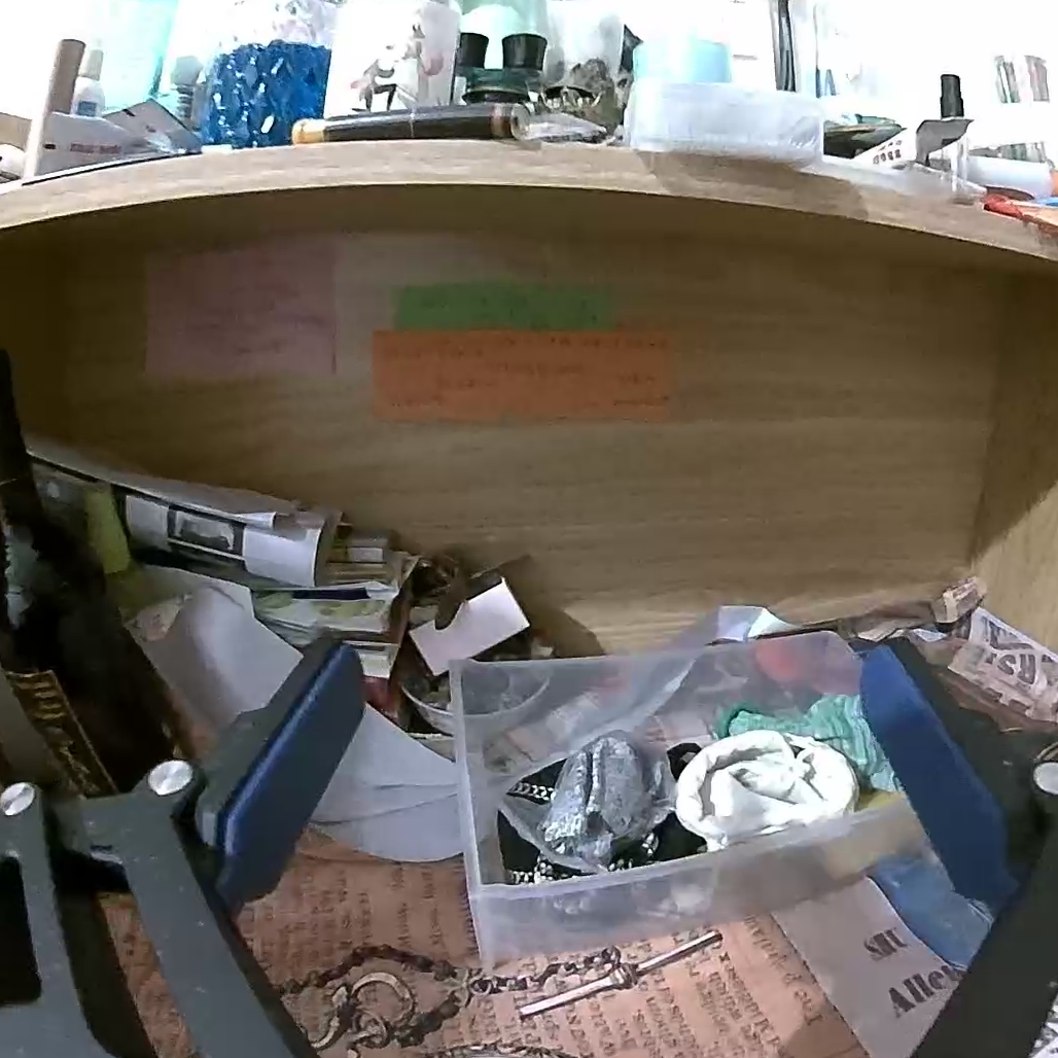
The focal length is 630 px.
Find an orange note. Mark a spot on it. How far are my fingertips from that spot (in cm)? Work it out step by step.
Where the fingertips would meet: at (610, 632), depth ~ 13.1 cm
Orange note: at (472, 372), depth ~ 41.3 cm
Forward = object depth - fingertip depth = 41.3 - 13.1 = 28.2 cm
Right of the fingertips ~ -9.3 cm
Down from the fingertips ~ -9.9 cm
Straight-line distance = sqrt(forward**2 + right**2 + down**2) = sqrt(28.2**2 + (-9.3)**2 + (-9.9)**2) = 31.3 cm
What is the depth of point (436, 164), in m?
0.178
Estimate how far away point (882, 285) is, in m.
0.451
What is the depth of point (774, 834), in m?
0.238
